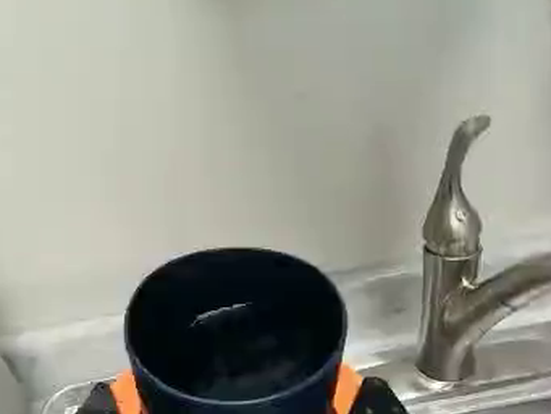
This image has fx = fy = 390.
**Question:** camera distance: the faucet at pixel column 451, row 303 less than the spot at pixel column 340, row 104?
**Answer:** yes

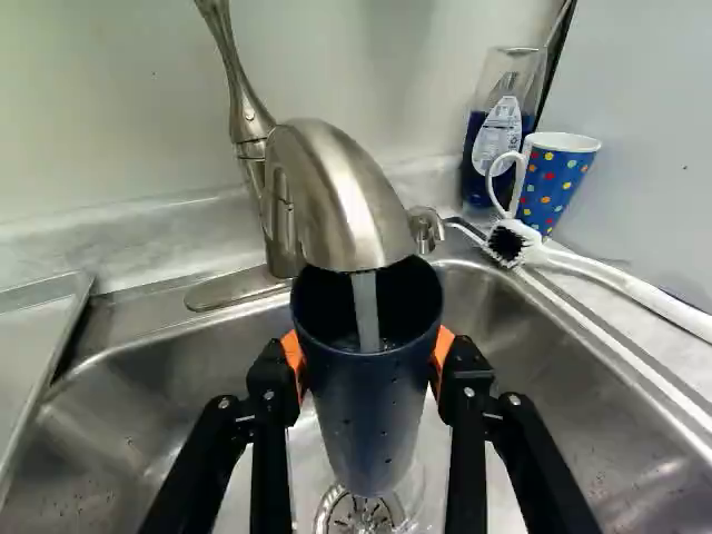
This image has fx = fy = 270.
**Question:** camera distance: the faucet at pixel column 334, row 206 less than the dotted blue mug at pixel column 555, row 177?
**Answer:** yes

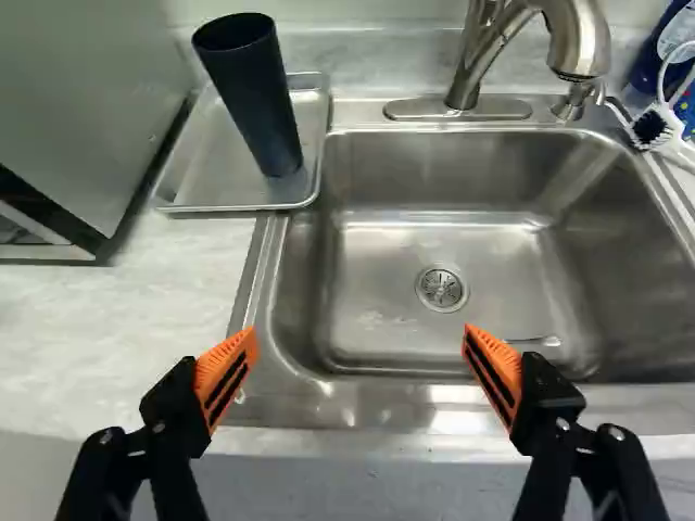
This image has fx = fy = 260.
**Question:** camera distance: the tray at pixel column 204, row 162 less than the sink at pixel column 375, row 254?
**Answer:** yes

